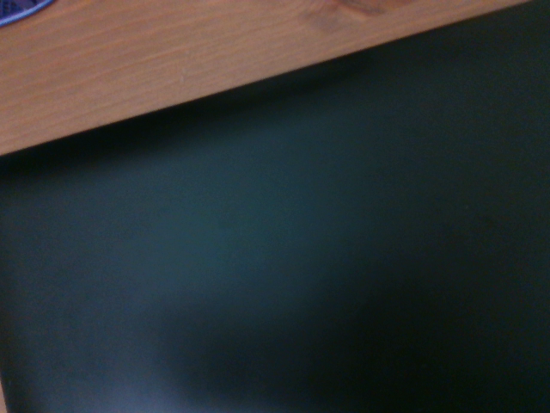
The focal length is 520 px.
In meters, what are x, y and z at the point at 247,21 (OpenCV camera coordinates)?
(-0.012, -0.077, 0.224)

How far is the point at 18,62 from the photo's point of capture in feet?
0.752

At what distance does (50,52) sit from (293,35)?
0.348ft

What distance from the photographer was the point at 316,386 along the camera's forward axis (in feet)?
0.704

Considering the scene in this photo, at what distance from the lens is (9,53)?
0.229m

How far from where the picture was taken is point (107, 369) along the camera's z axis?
8.60 inches

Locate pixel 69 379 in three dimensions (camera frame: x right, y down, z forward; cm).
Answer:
(-8.6, 7.4, 21.9)

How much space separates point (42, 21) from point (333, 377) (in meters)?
0.197

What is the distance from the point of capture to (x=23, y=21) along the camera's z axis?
229mm

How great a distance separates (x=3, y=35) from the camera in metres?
0.229

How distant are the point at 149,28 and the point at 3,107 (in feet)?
0.239

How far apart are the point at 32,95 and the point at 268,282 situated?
13.1 centimetres

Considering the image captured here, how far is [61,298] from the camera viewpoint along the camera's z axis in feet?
0.725

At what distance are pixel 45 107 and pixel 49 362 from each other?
0.358 ft

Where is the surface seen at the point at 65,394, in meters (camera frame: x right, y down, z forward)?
(-0.088, 0.080, 0.219)

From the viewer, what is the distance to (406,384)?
0.213 meters

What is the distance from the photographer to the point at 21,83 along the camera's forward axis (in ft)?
0.753
